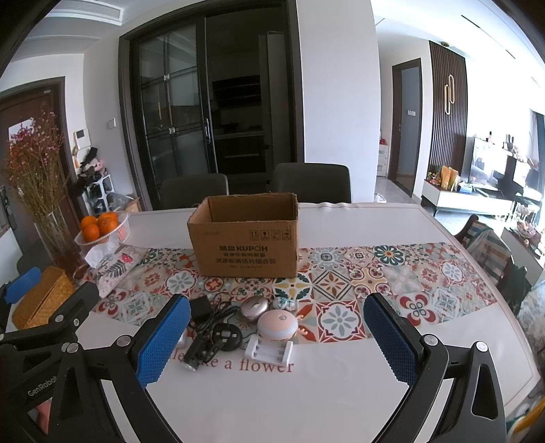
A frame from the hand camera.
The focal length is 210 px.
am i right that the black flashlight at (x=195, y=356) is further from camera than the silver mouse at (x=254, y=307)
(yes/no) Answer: No.
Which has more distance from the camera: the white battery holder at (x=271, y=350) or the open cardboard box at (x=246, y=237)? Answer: open cardboard box
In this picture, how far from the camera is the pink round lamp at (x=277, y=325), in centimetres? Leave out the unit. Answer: 32.9
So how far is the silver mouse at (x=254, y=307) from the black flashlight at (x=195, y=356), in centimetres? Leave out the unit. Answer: 14.3
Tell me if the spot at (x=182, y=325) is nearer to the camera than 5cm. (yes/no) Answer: No.
